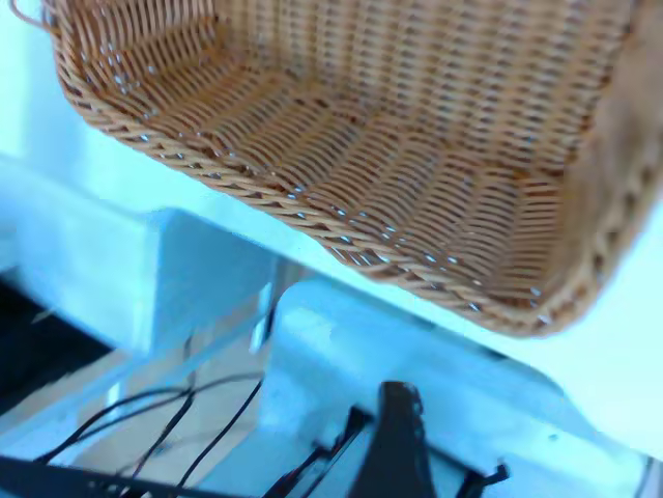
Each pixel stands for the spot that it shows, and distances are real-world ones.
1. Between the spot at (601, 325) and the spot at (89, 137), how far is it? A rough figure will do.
47 cm.
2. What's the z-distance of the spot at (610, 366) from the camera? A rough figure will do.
40 cm.
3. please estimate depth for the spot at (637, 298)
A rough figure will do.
38 cm.
